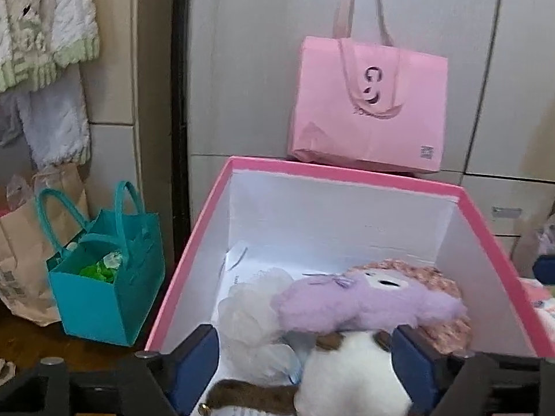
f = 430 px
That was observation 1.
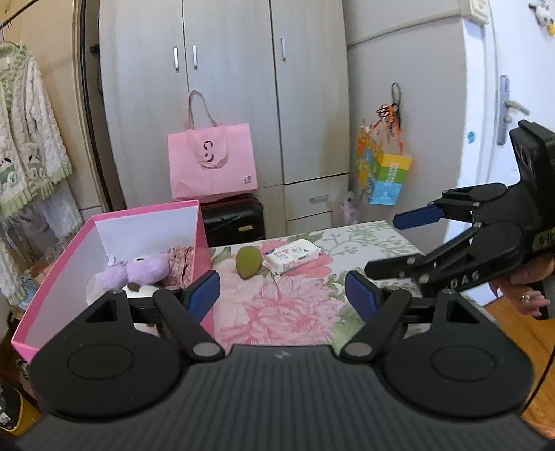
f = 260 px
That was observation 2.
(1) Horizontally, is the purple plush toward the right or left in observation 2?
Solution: left
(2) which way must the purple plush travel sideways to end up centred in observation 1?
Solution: left
